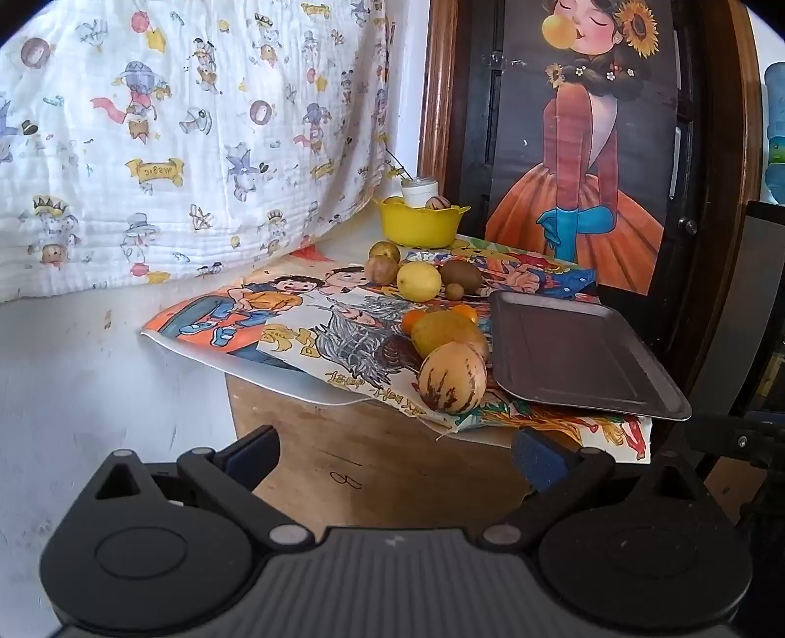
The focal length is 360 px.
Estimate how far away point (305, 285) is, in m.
0.511
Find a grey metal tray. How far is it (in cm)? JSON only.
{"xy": [557, 351], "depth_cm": 37.9}
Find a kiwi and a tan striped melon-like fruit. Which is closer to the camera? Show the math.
Kiwi: pixel (456, 271), depth ≈ 52.1 cm
Tan striped melon-like fruit: pixel (454, 377), depth ≈ 25.2 cm
Depths: 25.2 < 52.1
Closer to the camera: tan striped melon-like fruit
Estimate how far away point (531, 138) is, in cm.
92.3
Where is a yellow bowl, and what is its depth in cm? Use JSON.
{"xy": [407, 226], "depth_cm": 73.8}
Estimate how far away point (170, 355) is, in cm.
38.6
